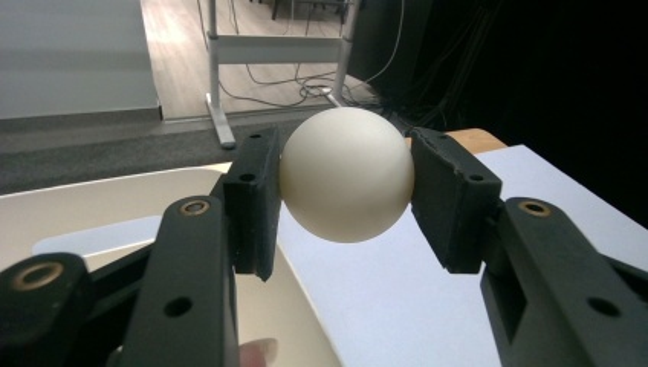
Query: Distance from the ball at (347, 172) to the spot at (171, 66) in cm? Answer in a sentence.
Result: As the crow flies, the spot at (171, 66) to the ball at (347, 172) is 252.1 cm.
Query: What distance is the ball at (347, 172) from the camera at in cm? Answer in a sentence.
Result: The distance from the camera to the ball at (347, 172) is 10.2 cm.
Query: How far away does the spot at (396, 120) sit from the point where this was shot in cm? Answer in a sentence.
Result: The spot at (396, 120) is at a depth of 213.3 cm.
Query: Depth-wise, the spot at (171, 66) or the spot at (422, 236): which comes first? Answer in a sentence.
Result: Of the spot at (171, 66) and the spot at (422, 236), the lower depth value goes to the spot at (422, 236).
Query: Let me know the depth of the spot at (321, 60). Answer in cm. Answer in a sentence.
Result: In camera coordinates, the spot at (321, 60) has a depth of 197.6 cm.
